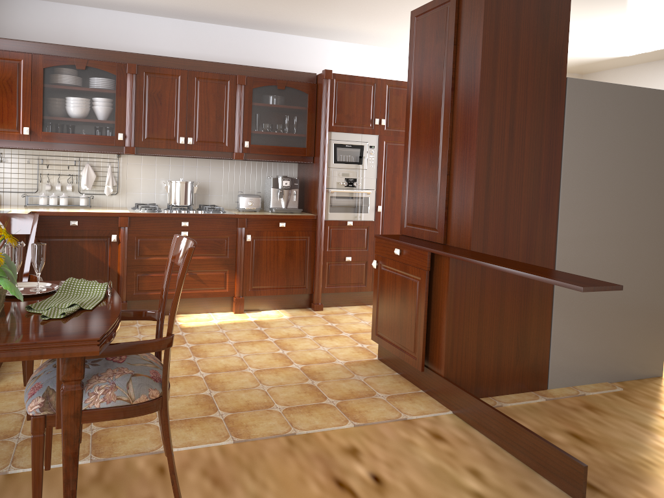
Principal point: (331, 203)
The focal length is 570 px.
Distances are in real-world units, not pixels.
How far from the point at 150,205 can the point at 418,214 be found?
2421 millimetres

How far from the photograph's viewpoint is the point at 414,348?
313 cm

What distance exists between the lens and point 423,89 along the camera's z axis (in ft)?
11.2

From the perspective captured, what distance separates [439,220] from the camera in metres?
3.22

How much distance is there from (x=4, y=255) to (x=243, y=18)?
3.67 meters

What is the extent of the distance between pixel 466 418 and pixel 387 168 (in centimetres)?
273

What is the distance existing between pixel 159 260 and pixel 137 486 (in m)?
2.50

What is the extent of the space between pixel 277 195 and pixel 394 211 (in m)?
1.07

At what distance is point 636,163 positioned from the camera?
3383mm

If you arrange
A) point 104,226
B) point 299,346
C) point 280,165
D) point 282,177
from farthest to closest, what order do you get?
1. point 280,165
2. point 282,177
3. point 104,226
4. point 299,346

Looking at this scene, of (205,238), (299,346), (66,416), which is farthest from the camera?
(205,238)

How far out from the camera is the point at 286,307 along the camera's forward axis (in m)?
4.88

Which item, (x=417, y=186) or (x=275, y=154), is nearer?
(x=417, y=186)

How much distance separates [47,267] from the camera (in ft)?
13.6

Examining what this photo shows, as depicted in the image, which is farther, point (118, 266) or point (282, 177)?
point (282, 177)

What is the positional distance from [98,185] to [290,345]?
7.26 ft

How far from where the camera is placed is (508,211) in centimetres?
306

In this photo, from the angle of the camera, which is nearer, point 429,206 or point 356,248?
point 429,206

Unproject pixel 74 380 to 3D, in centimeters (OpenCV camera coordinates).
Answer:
(-61, 42, 137)

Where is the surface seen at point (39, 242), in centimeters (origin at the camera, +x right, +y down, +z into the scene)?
(-211, 28, 413)

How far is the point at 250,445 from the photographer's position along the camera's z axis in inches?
96.2

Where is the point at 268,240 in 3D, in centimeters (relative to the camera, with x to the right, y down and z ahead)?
(-52, 31, 476)

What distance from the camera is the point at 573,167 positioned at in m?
3.21
